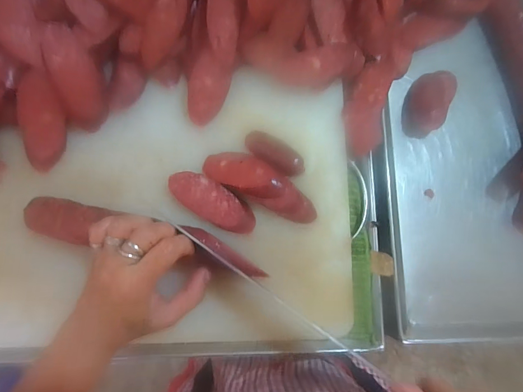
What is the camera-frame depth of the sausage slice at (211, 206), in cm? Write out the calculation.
Opposite edges: (171, 175), (252, 229)
Actual size parallel to the image plane ≈ 10.0 cm
Size in the image = √((252 − 171)² + (229 − 175)²) = 97 px
Focal length ≈ 360 px
Depth = focal length × actual size / size in the image = 360 × 10.0 / 97 = 37.1 cm
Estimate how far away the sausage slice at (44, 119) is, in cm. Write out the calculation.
Opposite edges: (28, 72), (54, 164)
Actual size parallel to the image plane ≈ 9.4 cm
Size in the image = √((54 − 28)² + (164 − 72)²) = 96 px
Depth = focal length × actual size / size in the image = 360 × 9.4 / 96 = 35.2 cm
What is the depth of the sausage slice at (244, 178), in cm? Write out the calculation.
Opposite edges: (207, 157), (282, 189)
Actual size parallel to the image plane ≈ 8.3 cm
Size in the image = √((282 − 207)² + (189 − 157)²) = 82 px
Depth = focal length × actual size / size in the image = 360 × 8.3 / 82 = 36.4 cm
